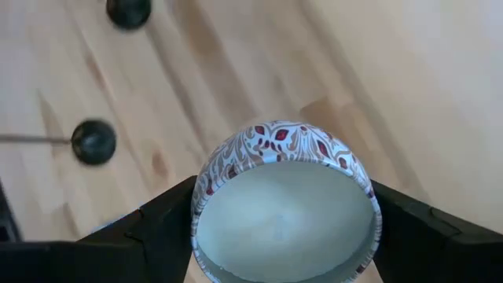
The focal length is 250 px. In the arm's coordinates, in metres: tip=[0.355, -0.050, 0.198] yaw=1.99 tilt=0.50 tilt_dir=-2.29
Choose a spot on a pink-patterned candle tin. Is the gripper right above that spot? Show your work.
Pink-patterned candle tin: at (287, 219)
Going straight down, the gripper lands at: (280, 185)
Gap right in the picture: about 0.004 m
Gap up in the picture: about -0.011 m
Picture right, in the arm's axes = (cos(yaw), sin(yaw)) = (cos(1.99), sin(1.99)) = (-0.407, 0.913)
Picture up, in the arm's axes = (-sin(yaw), cos(yaw)) = (-0.913, -0.407)
Move = gap right * picture right + gap up * picture up = 0.004 * (-0.407, 0.913) + (-0.011) * (-0.913, -0.407) = (0.008, 0.008) m
Target = tip + move = (0.355, -0.050) + (0.008, 0.008) = (0.363, -0.042) m
Length of the move = sqrt(0.008^2 + 0.008^2) = 0.011 m
Lined up (within 0.02 m)? 0.011 < 0.02, so yes
